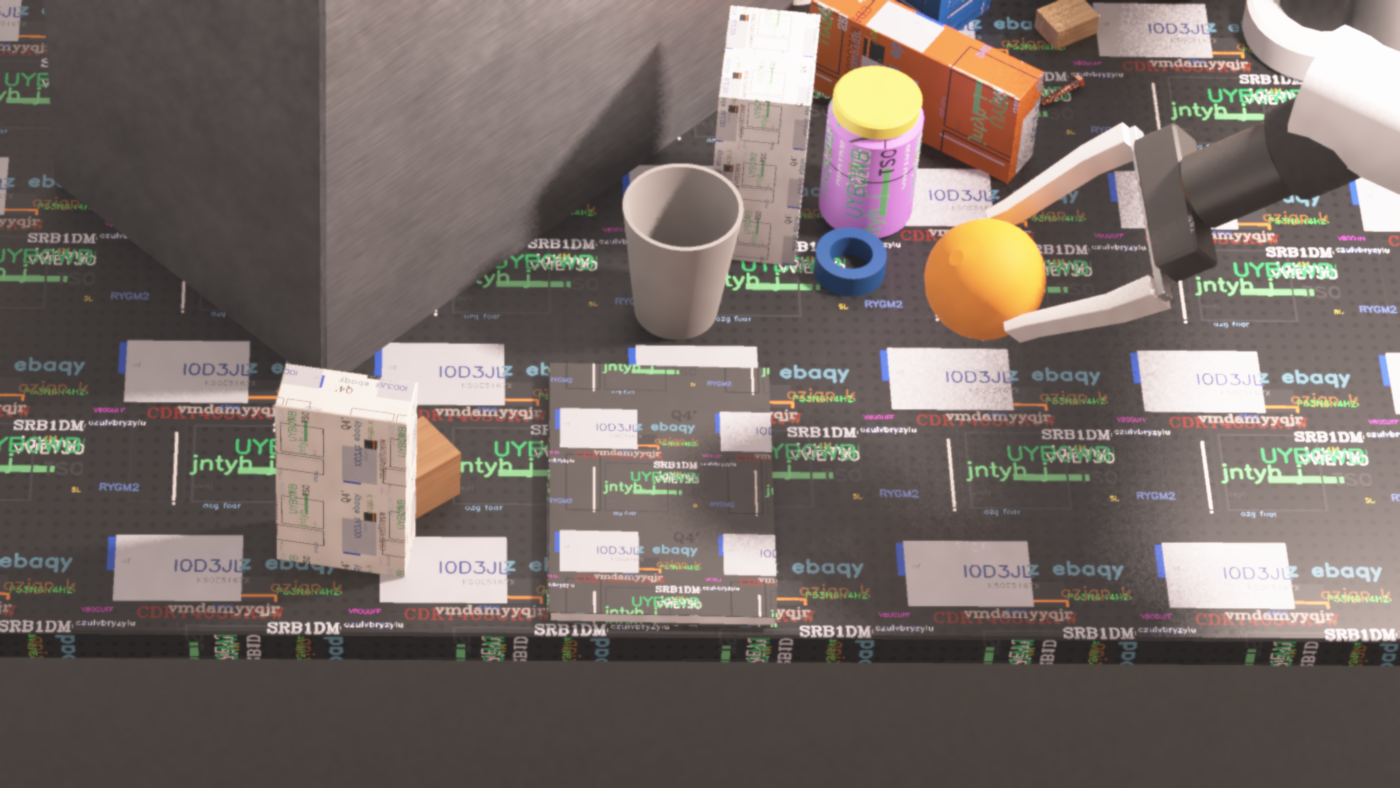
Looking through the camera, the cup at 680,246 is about 3.6 m away.
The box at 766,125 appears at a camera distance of 3.5 m.
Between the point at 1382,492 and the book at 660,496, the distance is 0.5 m.
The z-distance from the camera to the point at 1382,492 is 3.5 m.
